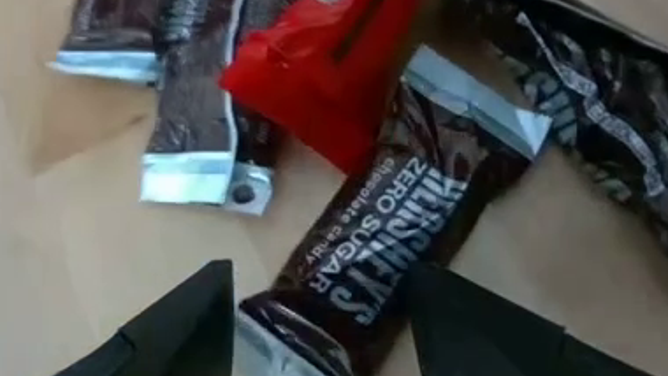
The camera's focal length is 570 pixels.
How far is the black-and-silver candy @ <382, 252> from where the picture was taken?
Roughly 11.1 cm.
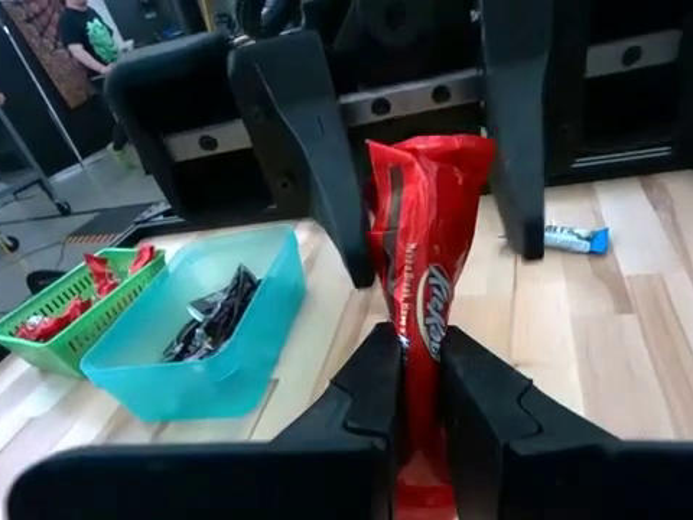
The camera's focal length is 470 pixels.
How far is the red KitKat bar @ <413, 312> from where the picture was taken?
Roughly 9.1 cm.
